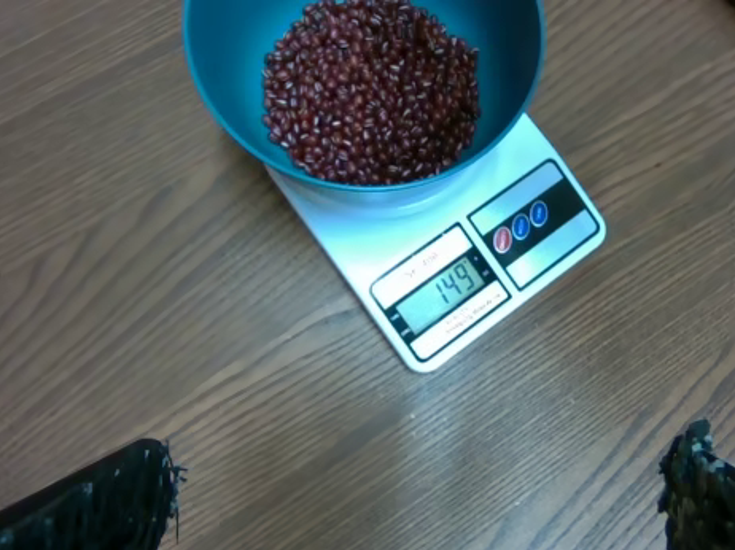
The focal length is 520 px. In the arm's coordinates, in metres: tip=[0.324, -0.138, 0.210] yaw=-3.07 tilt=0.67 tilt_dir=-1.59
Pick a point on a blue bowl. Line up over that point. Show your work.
Blue bowl: pixel (234, 29)
Going straight down, the gripper lands at: (395, 419)
Gap right in the picture: about -0.087 m
Gap up in the picture: about 0.196 m
Picture right, in the arm's axes = (cos(yaw), sin(yaw)) = (cos(-3.07), sin(-3.07)) = (-0.997, -0.072)
Picture up, in the arm's axes = (-sin(yaw), cos(yaw)) = (0.072, -0.997)
Move = gap right * picture right + gap up * picture up = -0.087 * (-0.997, -0.072) + 0.196 * (0.072, -0.997) = (0.101, -0.189) m
New position = tip + move = (0.324, -0.138) + (0.101, -0.189) = (0.425, -0.327) m
Distance to move = sqrt(0.101^2 + (-0.189)^2) = 0.214 m
Lined up before moving (within 0.02 m)? 0.214 >= 0.02, so no
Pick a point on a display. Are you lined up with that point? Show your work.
Display: pixel (439, 296)
Going straight down, the gripper lands at: (395, 419)
Gap right in the picture: about 0.024 m
Gap up in the picture: about 0.071 m
Picture right, in the arm's axes = (cos(yaw), sin(yaw)) = (cos(-3.07), sin(-3.07)) = (-0.997, -0.072)
Picture up, in the arm's axes = (-sin(yaw), cos(yaw)) = (0.072, -0.997)
Move = gap right * picture right + gap up * picture up = 0.024 * (-0.997, -0.072) + 0.071 * (0.072, -0.997) = (-0.019, -0.073) m
New position = tip + move = (0.324, -0.138) + (-0.019, -0.073) = (0.305, -0.211) m
Distance to move = sqrt((-0.019)^2 + (-0.073)^2) = 0.075 m
Lined up (within 0.02 m)? 0.075 >= 0.02, so no
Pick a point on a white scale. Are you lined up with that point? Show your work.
White scale: pixel (446, 248)
Going straight down, the gripper lands at: (395, 419)
Gap right in the picture: about 0.028 m
Gap up in the picture: about 0.099 m
Picture right, in the arm's axes = (cos(yaw), sin(yaw)) = (cos(-3.07), sin(-3.07)) = (-0.997, -0.072)
Picture up, in the arm's axes = (-sin(yaw), cos(yaw)) = (0.072, -0.997)
Move = gap right * picture right + gap up * picture up = 0.028 * (-0.997, -0.072) + 0.099 * (0.072, -0.997) = (-0.021, -0.101) m
New position = tip + move = (0.324, -0.138) + (-0.021, -0.101) = (0.303, -0.239) m
Distance to move = sqrt((-0.021)^2 + (-0.101)^2) = 0.103 m
Lined up (within 0.02 m)? 0.103 >= 0.02, so no
